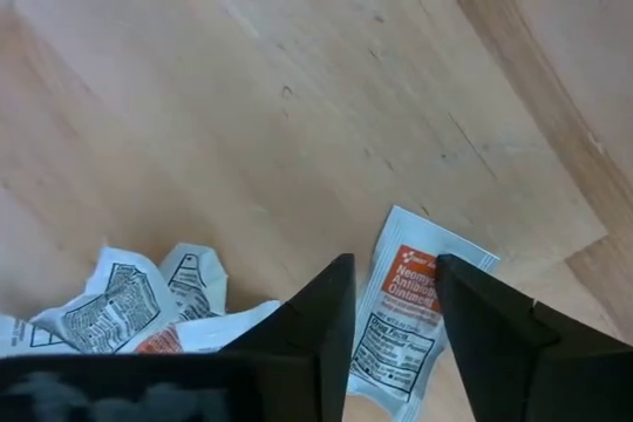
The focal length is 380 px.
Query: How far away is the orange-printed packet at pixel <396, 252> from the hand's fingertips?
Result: 2.5 cm
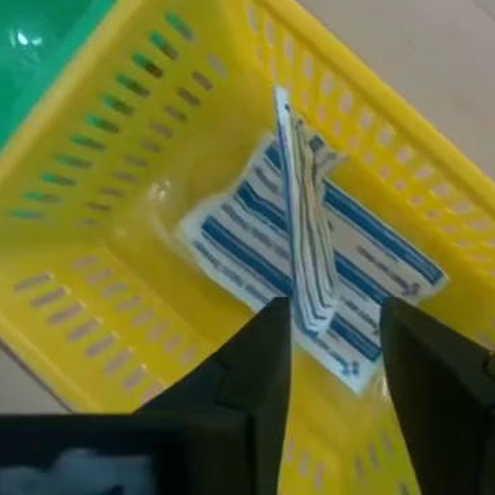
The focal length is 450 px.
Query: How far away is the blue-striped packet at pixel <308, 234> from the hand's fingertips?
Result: 4.7 cm
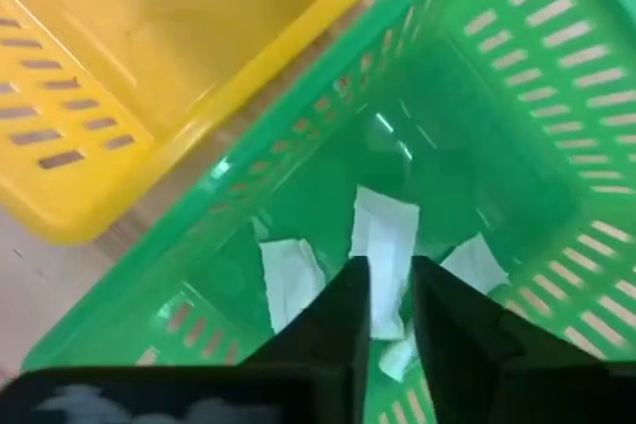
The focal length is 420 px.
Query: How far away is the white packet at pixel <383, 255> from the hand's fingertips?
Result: 3.7 cm
